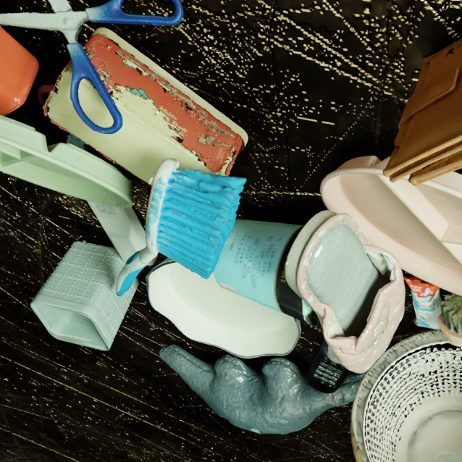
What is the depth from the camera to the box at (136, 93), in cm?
60.7
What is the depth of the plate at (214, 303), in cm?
84.7
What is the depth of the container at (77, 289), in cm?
87.2
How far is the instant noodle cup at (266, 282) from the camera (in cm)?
70.0
